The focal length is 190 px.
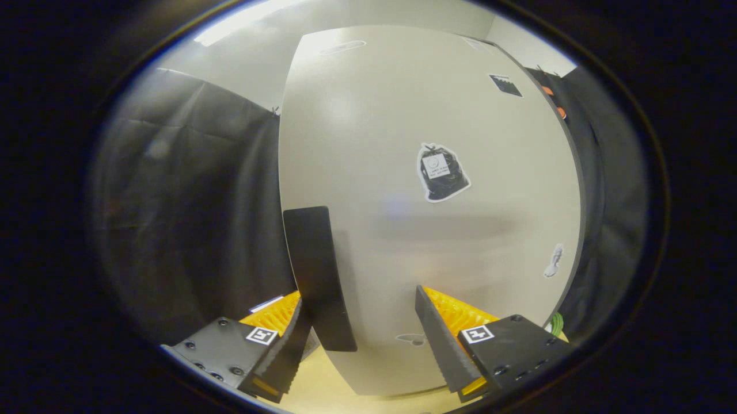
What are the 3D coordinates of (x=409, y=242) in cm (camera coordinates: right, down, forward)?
(2.8, 2.6, 14.4)

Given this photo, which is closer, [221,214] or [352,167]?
[352,167]

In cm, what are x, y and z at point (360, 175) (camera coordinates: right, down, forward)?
(-1.0, -3.4, 14.1)

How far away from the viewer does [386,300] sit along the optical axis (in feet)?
0.479

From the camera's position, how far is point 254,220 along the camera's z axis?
0.662 m

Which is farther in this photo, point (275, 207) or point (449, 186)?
point (275, 207)

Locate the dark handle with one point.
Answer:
(319, 279)

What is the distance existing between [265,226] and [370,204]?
73.3cm

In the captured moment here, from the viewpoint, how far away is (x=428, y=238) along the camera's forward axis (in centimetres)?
14.4

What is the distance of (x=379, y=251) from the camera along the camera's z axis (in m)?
0.145

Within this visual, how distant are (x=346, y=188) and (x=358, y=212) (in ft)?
0.075

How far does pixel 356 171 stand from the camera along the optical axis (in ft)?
0.463

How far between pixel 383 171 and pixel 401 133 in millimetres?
40

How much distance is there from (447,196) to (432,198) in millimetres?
13

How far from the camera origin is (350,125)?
138 millimetres

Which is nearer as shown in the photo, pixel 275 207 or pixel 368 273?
pixel 368 273

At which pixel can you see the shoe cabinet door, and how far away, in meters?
(437, 229), 0.144 meters

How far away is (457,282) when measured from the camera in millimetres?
144

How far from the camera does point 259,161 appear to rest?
69.9 cm
